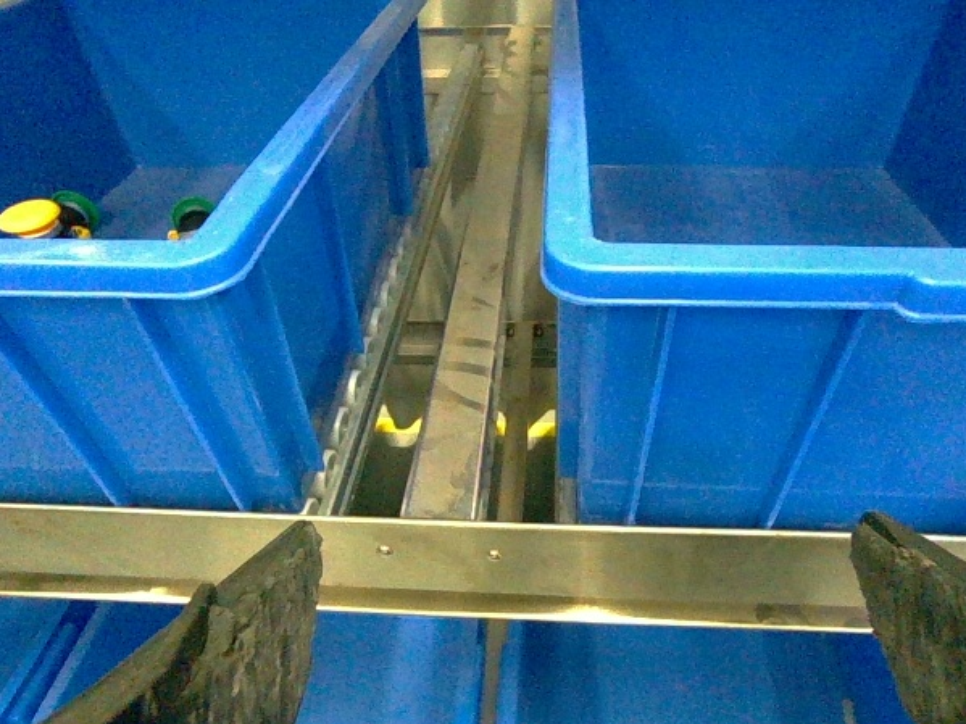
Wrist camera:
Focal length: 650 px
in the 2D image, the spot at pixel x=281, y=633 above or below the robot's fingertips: below
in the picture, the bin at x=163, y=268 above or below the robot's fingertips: above
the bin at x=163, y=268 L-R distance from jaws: 12.8 cm left
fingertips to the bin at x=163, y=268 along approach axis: 13.4 cm
